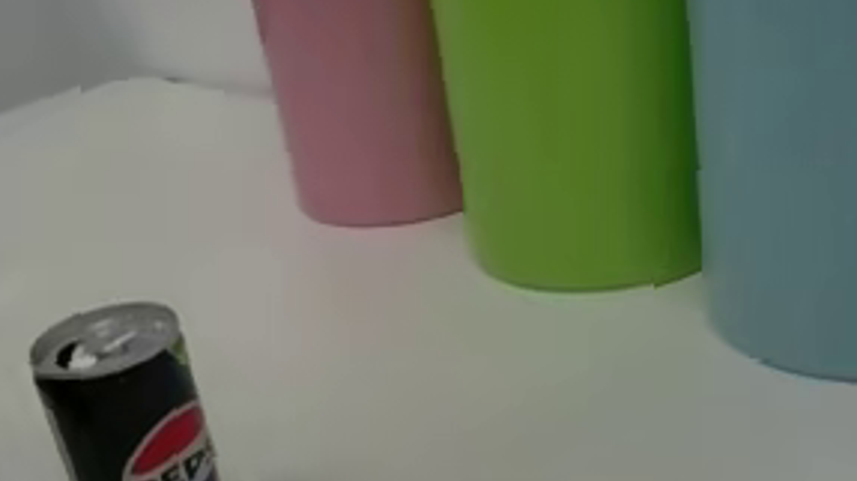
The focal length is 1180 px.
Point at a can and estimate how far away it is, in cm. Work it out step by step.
Position in the image: (123, 404)
Edges: (74, 479), (207, 435)
Apparent size = sqrt((207 - 74)^2 + (479 - 435)^2) = 140 px
Real size ≈ 4.7 cm
Depth = focal length * real size / apparent size = 1180 * 4.7 / 140 = 39.6 cm
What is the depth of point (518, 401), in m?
0.533
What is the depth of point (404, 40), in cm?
68.6
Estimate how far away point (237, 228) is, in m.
0.780
